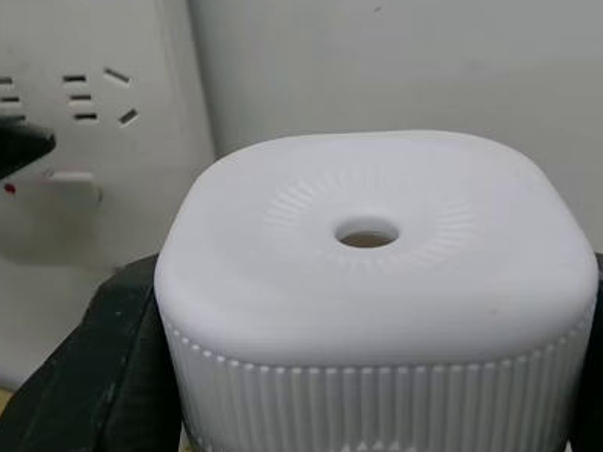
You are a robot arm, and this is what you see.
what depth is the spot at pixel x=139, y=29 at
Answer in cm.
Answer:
17.9 cm
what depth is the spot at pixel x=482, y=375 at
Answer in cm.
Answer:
6.5 cm
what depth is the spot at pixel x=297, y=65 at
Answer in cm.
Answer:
20.0 cm
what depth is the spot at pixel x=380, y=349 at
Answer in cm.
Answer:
6.4 cm
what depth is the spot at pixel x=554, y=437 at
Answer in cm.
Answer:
7.2 cm
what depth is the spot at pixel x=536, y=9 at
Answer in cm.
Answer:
17.0 cm
